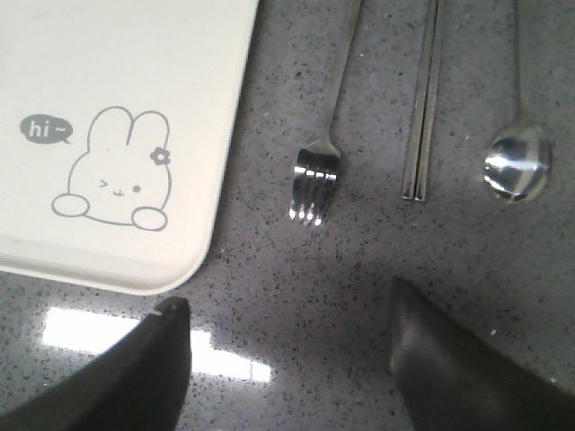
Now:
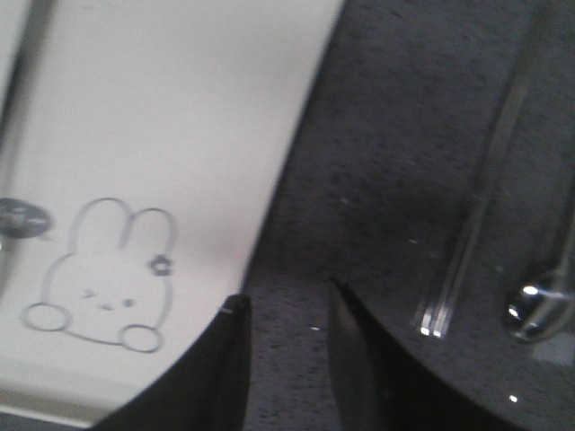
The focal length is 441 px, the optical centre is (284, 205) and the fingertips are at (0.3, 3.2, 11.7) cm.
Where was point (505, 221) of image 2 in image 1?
[461, 94]
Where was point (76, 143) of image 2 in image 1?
[88, 68]
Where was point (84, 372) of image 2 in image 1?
[103, 250]
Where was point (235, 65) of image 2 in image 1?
out of view
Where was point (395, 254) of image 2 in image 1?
[364, 132]
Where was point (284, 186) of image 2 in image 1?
[256, 85]
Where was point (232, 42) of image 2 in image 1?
out of view
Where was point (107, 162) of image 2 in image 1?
[112, 80]
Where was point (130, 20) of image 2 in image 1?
out of view
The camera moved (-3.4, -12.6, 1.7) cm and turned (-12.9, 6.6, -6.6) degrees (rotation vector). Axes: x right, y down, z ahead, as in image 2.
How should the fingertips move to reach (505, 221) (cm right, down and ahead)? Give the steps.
In image 1: (461, 94)
Lens distortion: small
Without the rotation = (461, 94) rotated by (12.9, -6.6, 6.6) degrees = (434, 7)
Parallax in y = 7 - 221 = -214 px
Pixels from centre = 7 - 205 = -198 px
Depth = (focal length * move down - pixels from centre * move ahead) / parallax = (441 * (-12.6) - (-198) * 1.7) / (-214) = (-5556.6 - (-336.6)) / (-214) = -5220 / (-214) = 24.4 cm
Right of the camera = (x - centre x) * depth / focal length = (505 - 284) * 24.4 / 441 = 12.2 cm
Down from the camera = (y - centre y) * depth / focal length = (221 - 205) * 24.4 / 441 = 0.9 cm
Offset = (right, down, depth) - fingertips = (12.2, 0.9, 24.4) - (0.3, 3.2, 11.7) = (11.9, -2.3, 12.7) cm
If I closed now, would that point be between the fingertips? no
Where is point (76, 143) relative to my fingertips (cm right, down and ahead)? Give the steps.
In image 1: (88, 68)
Lens distortion: small
Without the rotation = (88, 68) rotated by (12.9, -6.6, 6.6) degrees = (23, -95)
Parallax in y = -95 - 143 = -238 px
Pixels from centre = -95 - 205 = -300 px
Depth = (focal length * move down - pixels from centre * move ahead) / parallax = (441 * (-12.6) - (-300) * 1.7) / (-238) = (-5556.6 - (-510)) / (-238) = -5046.6 / (-238) = 21.2 cm
Right of the camera = (x - centre x) * depth / focal length = (76 - 284) * 21.2 / 441 = -10.0 cm
Down from the camera = (y - centre y) * depth / focal length = (143 - 205) * 21.2 / 441 = -3.0 cm
Offset = (right, down, depth) - fingertips = (-10.0, -3.0, 21.2) - (0.3, 3.2, 11.7) = (-10.3, -6.2, 9.5) cm
If I closed now, would that point be between the fingertips? no
